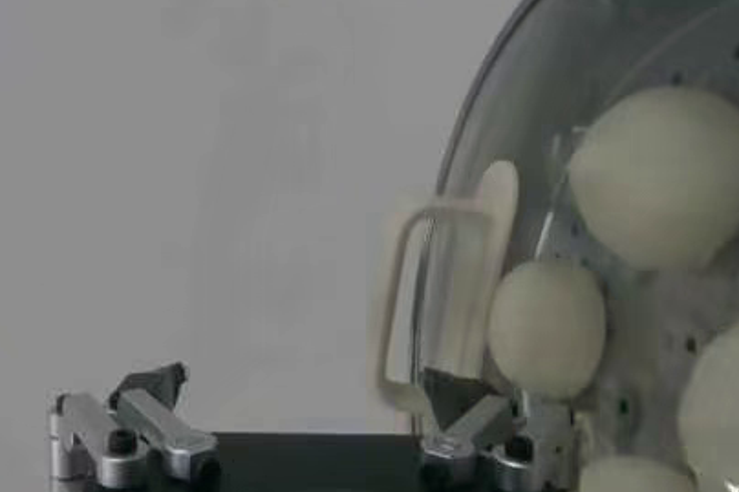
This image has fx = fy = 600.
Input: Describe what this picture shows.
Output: A metal gripper is at the bottom of the view, near a clear, curved-edged container or lid with a pale handle and several round, whitish bun-like items, against a plain grey background.
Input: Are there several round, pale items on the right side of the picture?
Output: Yes, several round, pale items are on the right side.
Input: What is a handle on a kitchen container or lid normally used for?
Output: Gripping and lifting it
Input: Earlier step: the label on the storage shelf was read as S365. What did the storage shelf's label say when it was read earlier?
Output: S365
